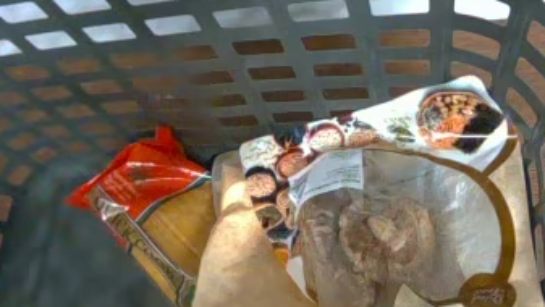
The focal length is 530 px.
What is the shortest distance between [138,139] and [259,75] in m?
0.130

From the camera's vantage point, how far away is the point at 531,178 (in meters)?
0.242

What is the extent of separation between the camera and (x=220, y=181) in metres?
0.346

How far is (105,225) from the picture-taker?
0.390 m

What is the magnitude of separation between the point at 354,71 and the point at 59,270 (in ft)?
0.867

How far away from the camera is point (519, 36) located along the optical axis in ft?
0.682

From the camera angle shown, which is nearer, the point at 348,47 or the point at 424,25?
the point at 424,25

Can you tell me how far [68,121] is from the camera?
36.1cm

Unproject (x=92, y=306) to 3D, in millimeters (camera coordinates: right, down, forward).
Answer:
(-128, 109, 372)

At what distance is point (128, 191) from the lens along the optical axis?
353mm

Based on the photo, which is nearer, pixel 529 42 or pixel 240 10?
pixel 529 42

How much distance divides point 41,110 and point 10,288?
143 mm

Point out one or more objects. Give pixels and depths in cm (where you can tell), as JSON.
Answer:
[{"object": "red packet", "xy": [130, 185], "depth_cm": 35.2}, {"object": "tan pouch", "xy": [393, 265]}]

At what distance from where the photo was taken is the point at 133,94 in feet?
1.054

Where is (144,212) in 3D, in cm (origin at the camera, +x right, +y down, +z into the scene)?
(-8.5, 3.9, 34.9)

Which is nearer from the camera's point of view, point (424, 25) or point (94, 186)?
point (424, 25)

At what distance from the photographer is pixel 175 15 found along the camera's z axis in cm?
25.0

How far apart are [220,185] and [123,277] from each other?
0.104 metres
